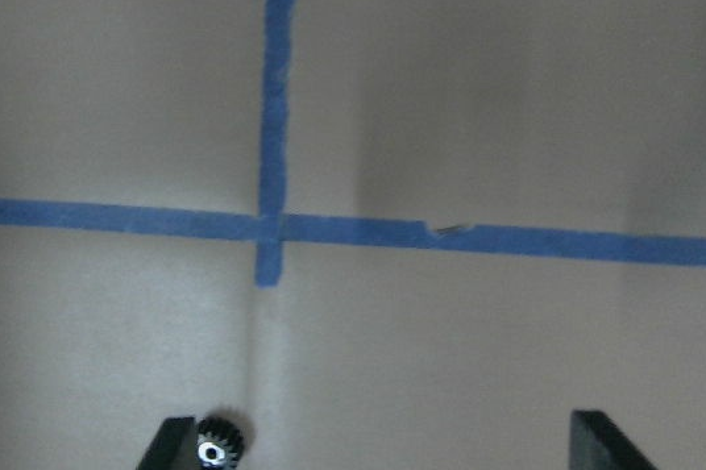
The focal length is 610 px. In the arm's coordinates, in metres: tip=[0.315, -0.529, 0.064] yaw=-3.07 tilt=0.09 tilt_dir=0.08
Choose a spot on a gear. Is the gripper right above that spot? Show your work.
Gear: at (219, 437)
Where the gripper would land: (384, 345)
Gap right in the picture ≈ -0.063 m
Gap up in the picture ≈ -0.037 m
Picture right, in the arm's axes = (cos(yaw), sin(yaw)) = (cos(-3.07), sin(-3.07)) = (-0.997, -0.072)
Picture up, in the arm's axes = (-sin(yaw), cos(yaw)) = (0.072, -0.997)
Move = gap right · picture right + gap up · picture up = -0.063 · (-0.997, -0.072) + (-0.037) · (0.072, -0.997) = (0.060, 0.041) m
Goal = tip + move = (0.315, -0.529) + (0.060, 0.041) = (0.375, -0.488) m
Length of the move = √(0.060² + 0.041²) = 0.073 m
Lined up (within 0.02 m)? 0.073 ≥ 0.02, so no
